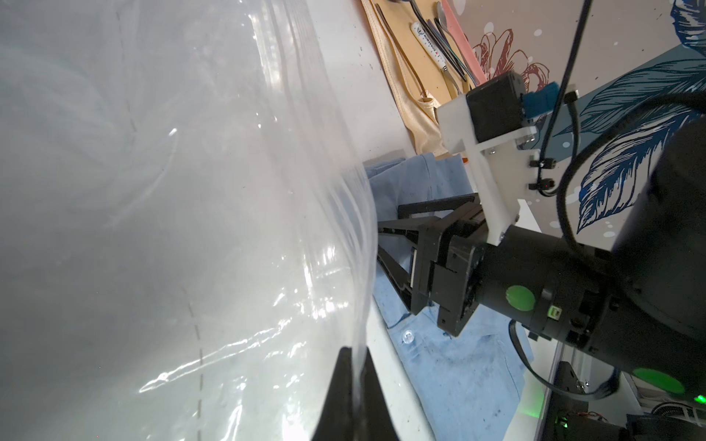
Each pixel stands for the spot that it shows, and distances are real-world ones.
Straight-line distance, the point at (60, 196) to the point at (218, 215): 8 centimetres.
The direct distance between the point at (182, 419) and the point at (376, 327) works out to 14 centimetres.
The estimated distance from the point at (132, 230) to the point at (487, 304) is 22 centimetres.
Measured from the camera, the point at (132, 230) is 15 centimetres away.
The camera is separated from the point at (487, 304) by 16 centimetres.
From the lens, the point at (60, 196) is about 13 centimetres away.
In this image, the depth of the point at (218, 215) is roughly 17 centimetres.
